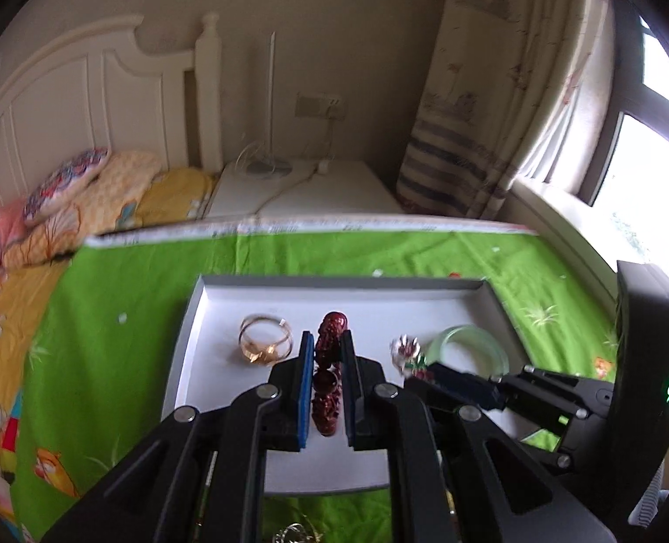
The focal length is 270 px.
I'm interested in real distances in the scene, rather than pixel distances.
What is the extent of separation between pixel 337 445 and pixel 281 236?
237 millimetres

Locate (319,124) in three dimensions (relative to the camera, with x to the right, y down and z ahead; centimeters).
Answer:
(-5.1, -51.7, 84.5)

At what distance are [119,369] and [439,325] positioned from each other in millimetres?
295

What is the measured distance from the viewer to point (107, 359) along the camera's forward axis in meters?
0.165

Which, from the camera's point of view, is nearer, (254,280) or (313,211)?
(254,280)

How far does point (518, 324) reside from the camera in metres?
0.255

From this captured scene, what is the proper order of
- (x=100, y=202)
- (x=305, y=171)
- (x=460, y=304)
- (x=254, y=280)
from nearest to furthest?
(x=254, y=280) < (x=460, y=304) < (x=100, y=202) < (x=305, y=171)

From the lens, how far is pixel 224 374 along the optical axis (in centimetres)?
18.2

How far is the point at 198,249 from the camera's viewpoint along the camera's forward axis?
0.934 ft

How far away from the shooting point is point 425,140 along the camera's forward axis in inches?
26.24

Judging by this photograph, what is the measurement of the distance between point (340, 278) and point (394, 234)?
5.80 inches

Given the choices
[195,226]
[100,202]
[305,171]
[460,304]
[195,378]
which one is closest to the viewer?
[195,378]

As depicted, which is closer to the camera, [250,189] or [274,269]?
[274,269]

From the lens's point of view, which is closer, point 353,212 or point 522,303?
point 522,303

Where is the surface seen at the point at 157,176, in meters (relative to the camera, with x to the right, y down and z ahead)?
(-0.590, -0.323, 0.724)

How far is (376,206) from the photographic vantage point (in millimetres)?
711

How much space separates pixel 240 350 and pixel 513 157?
0.595 meters

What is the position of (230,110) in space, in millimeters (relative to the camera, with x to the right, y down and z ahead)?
(-344, -542, 742)

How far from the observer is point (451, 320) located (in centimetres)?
24.9

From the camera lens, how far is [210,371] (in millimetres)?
181

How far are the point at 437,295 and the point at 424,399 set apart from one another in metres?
0.145

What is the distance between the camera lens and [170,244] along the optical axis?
28.5 centimetres

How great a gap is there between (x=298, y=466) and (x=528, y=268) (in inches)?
15.86
